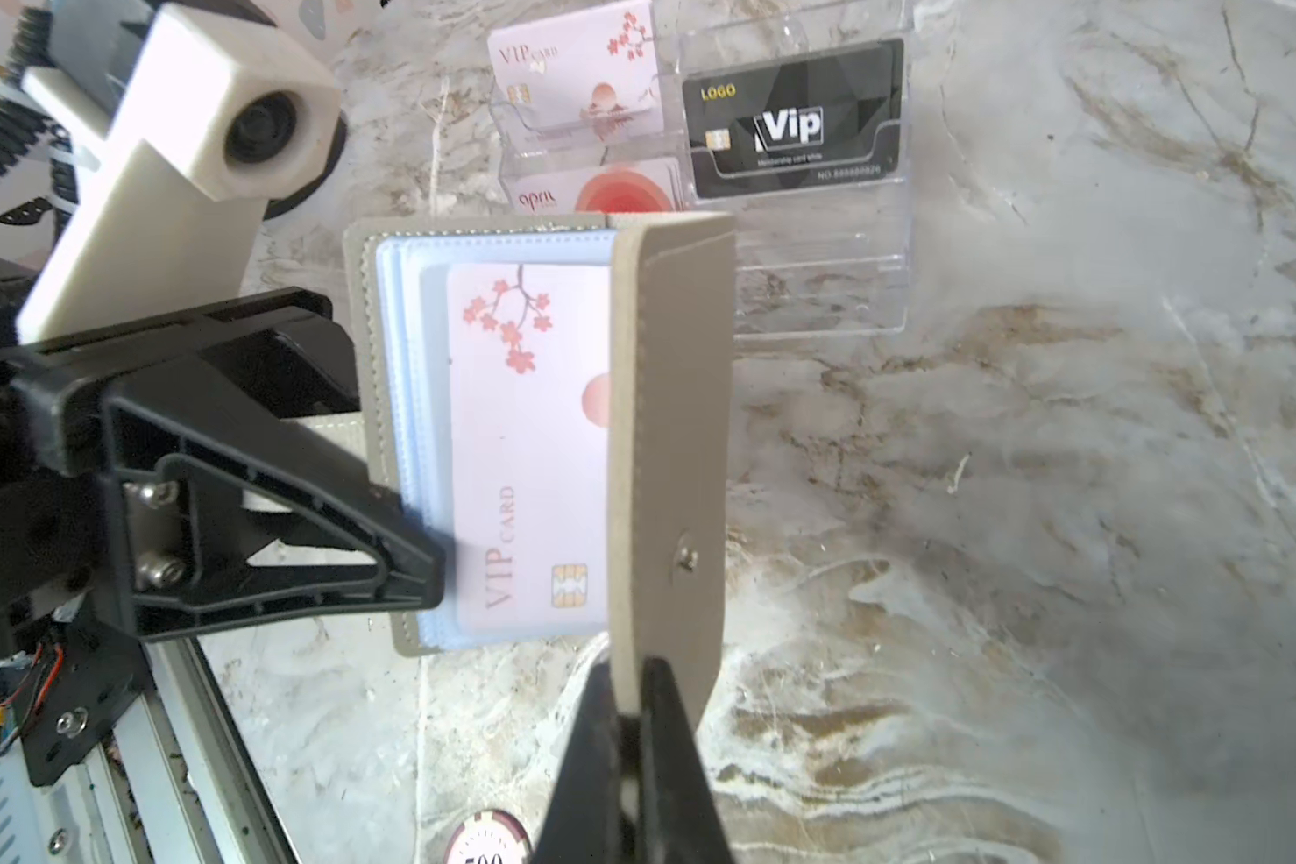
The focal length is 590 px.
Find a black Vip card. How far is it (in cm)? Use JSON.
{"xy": [797, 116], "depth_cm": 26.6}
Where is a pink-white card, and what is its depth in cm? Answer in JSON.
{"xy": [574, 72], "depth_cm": 29.5}
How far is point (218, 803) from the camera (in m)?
0.289
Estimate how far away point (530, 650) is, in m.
0.276
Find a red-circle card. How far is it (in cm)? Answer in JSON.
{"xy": [602, 190], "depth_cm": 29.5}
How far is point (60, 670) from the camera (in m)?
0.338
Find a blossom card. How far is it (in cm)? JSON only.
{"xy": [528, 438], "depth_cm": 13.1}
